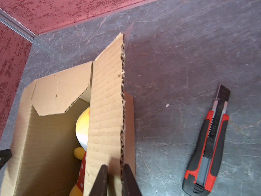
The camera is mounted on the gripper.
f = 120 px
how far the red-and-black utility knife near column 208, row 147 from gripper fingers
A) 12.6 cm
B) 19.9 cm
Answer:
B
